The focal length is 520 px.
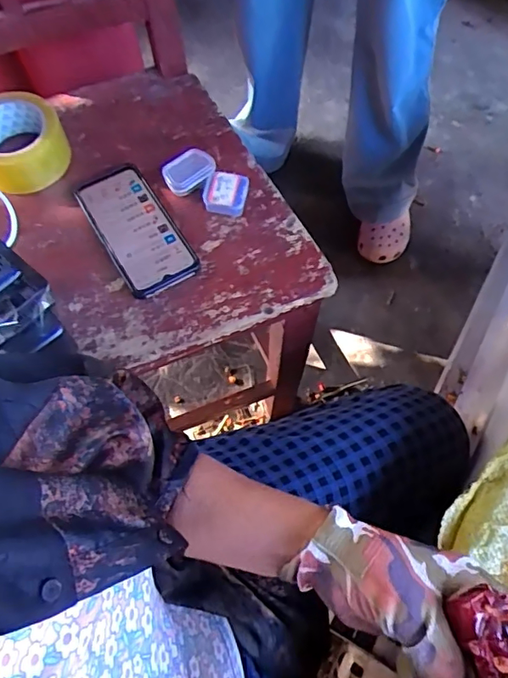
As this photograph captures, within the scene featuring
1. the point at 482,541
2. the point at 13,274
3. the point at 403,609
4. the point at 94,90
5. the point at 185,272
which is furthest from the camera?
the point at 94,90

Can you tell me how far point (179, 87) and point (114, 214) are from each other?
219mm

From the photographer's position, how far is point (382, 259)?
1130mm

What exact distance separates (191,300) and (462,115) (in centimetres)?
127.3

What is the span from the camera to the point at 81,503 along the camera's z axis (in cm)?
28.1

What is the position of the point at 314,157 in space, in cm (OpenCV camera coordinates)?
(15.5, -46.4, 132.4)

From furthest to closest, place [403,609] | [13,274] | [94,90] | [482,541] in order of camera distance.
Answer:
[94,90]
[13,274]
[482,541]
[403,609]

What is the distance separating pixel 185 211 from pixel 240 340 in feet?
1.540

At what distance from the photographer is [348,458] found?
0.457 m

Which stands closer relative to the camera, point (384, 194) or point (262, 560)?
point (262, 560)

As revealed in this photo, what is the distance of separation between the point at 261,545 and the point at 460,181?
1225 mm

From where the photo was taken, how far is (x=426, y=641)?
0.256 m

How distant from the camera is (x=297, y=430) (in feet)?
1.584

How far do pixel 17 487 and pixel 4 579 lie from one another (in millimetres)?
40

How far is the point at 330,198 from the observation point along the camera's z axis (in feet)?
4.115

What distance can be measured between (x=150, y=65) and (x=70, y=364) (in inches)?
19.49

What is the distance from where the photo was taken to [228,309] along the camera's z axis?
0.526 metres

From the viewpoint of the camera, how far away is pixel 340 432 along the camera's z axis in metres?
0.472

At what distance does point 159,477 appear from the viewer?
346 mm

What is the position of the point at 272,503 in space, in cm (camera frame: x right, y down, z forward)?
(1.2, 10.6, 33.2)

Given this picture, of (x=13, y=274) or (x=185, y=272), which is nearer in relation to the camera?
(x=13, y=274)

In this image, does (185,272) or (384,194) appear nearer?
(185,272)

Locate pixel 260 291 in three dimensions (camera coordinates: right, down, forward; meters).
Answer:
(0.007, -0.049, 0.533)
